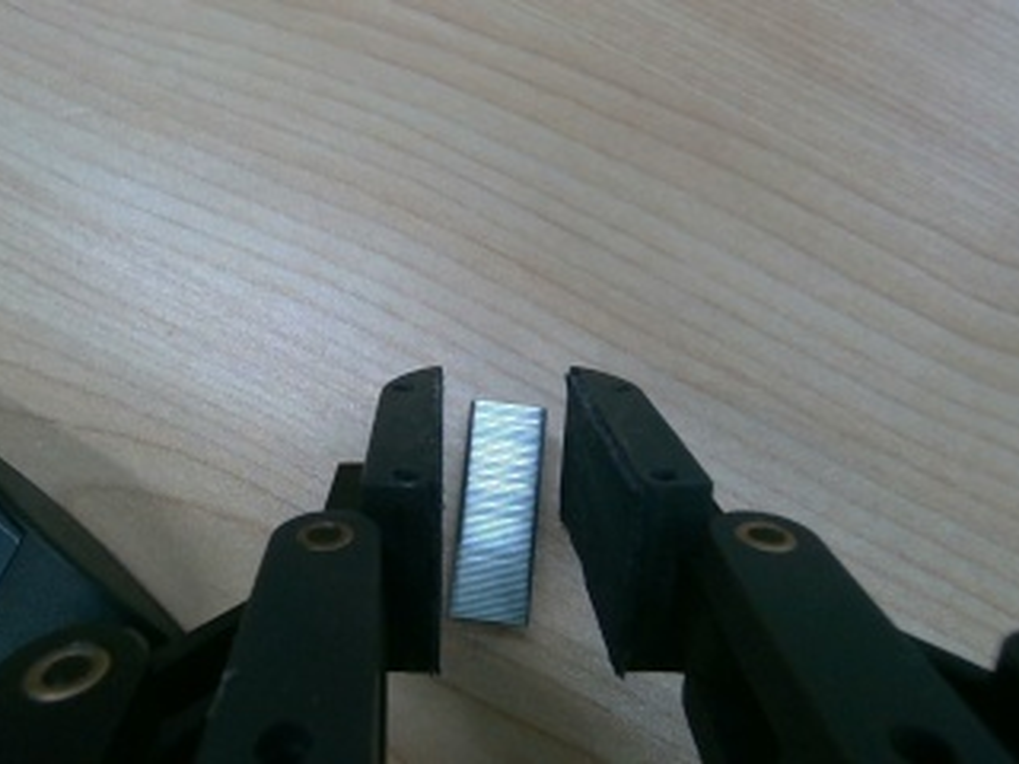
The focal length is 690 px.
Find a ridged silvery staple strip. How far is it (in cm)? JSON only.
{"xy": [498, 520], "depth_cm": 11.0}
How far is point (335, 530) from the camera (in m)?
0.07
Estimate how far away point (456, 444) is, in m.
0.12
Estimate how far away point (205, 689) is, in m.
0.06
